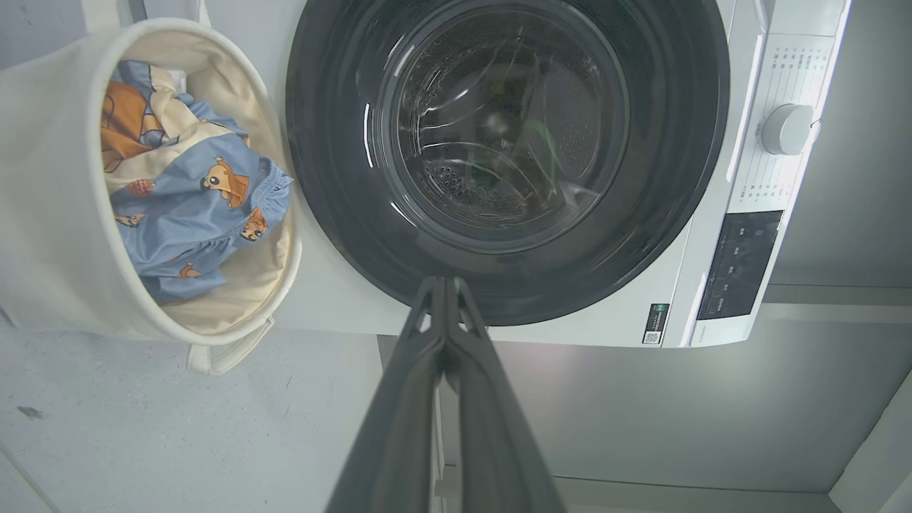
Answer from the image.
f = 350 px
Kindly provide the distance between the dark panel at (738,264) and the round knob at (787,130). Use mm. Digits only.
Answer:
170
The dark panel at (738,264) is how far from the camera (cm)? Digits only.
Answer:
44.3
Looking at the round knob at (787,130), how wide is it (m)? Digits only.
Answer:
0.051
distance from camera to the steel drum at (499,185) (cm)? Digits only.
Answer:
46.6
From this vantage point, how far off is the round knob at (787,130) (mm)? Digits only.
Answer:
366
